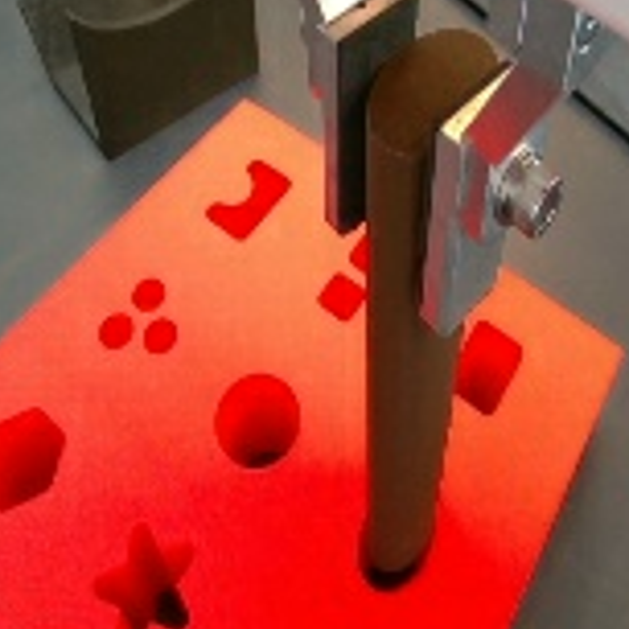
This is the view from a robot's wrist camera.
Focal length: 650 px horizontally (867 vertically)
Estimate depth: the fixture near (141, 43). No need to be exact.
about 404mm
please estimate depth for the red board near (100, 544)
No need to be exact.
about 246mm
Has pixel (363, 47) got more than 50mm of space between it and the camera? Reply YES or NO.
YES
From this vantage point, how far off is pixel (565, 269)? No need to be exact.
about 375mm
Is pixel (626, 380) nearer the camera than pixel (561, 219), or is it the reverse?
pixel (626, 380)
